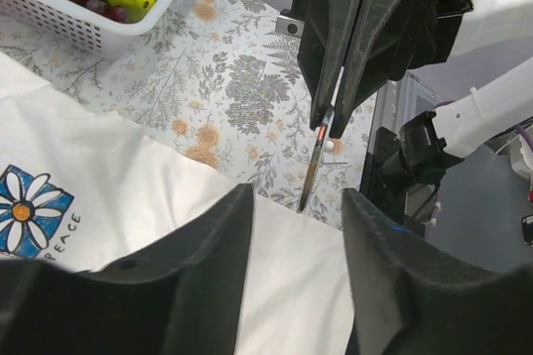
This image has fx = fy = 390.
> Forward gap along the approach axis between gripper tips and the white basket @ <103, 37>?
12 inches
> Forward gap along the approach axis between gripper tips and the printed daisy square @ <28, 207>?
5 inches
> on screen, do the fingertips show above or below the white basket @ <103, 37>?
below
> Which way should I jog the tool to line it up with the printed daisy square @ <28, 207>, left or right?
left
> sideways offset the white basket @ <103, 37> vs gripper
9 inches left
